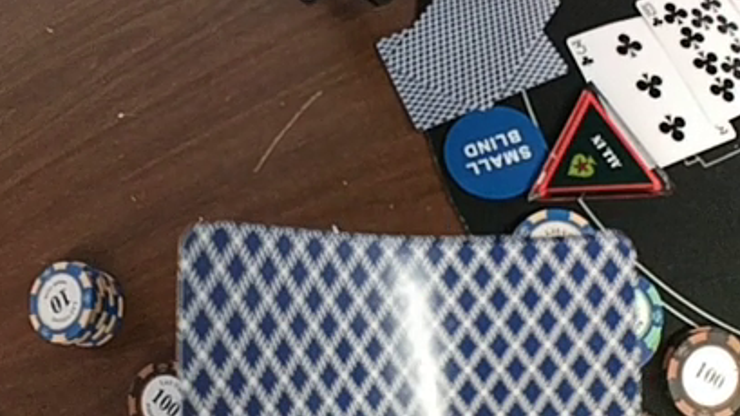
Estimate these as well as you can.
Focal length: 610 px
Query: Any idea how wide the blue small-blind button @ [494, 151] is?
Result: 4.7 cm.
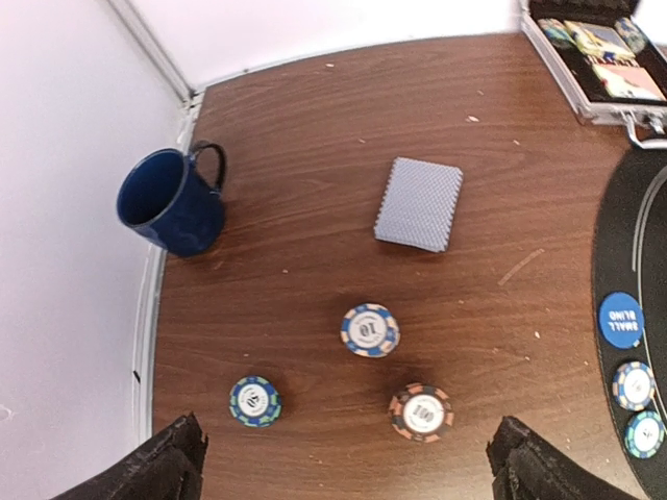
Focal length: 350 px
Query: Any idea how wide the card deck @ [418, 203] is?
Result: 6.5 cm.
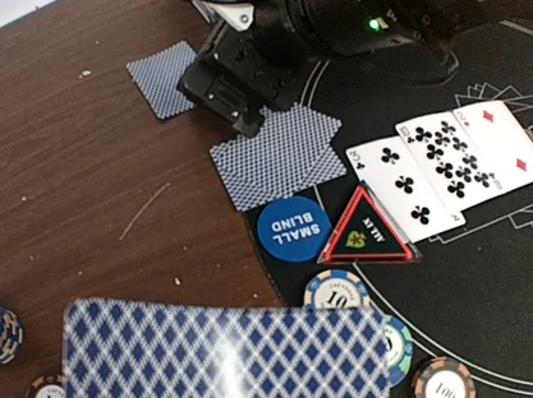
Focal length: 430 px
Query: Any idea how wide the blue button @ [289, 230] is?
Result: 4.7 cm.
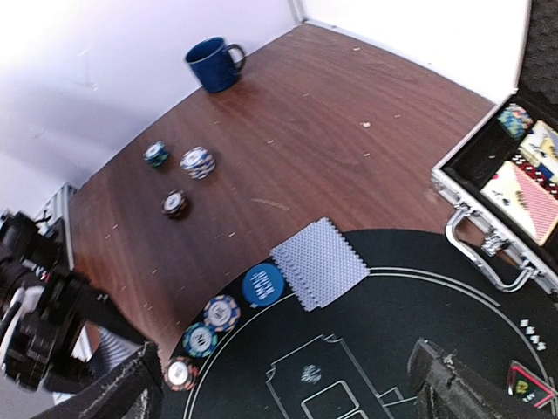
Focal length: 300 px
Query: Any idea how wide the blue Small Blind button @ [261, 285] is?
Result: 5.0 cm.
